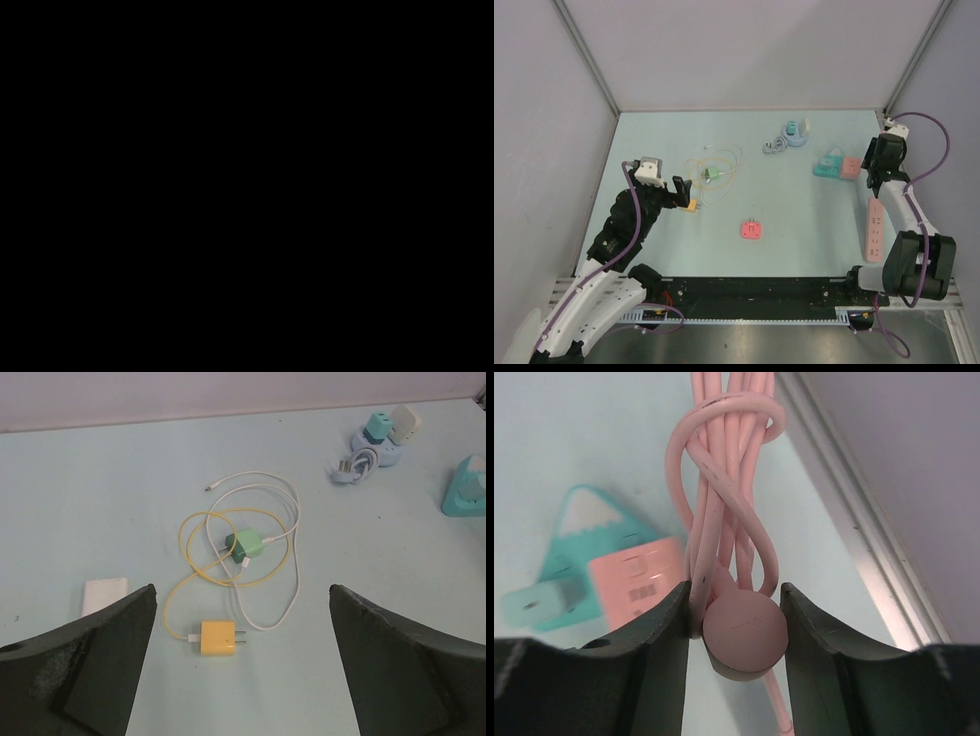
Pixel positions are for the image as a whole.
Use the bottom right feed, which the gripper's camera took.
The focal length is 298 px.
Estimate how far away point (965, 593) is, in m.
0.29
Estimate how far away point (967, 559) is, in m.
0.27
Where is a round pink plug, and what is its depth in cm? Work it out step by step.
Position in the image: (745, 630)
Edge pixels: (702, 630), (786, 630)
Size in pixels = 786 − 702 = 84 px
True size ≈ 3.3 cm
Distance = focal length × true size / size in pixels = 298 × 3.3 / 84 = 11.7 cm
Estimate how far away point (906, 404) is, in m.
0.25
